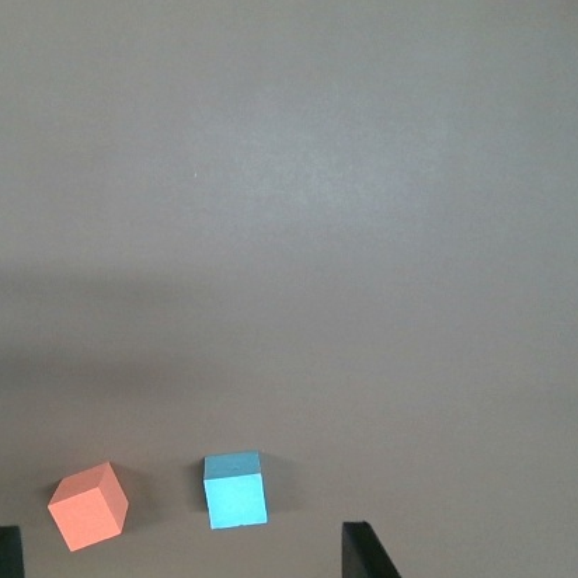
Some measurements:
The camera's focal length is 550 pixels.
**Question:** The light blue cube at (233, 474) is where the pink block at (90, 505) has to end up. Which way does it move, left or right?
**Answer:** right

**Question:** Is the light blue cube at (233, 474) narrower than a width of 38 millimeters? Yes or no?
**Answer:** no

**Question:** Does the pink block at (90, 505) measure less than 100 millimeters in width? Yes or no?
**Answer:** yes

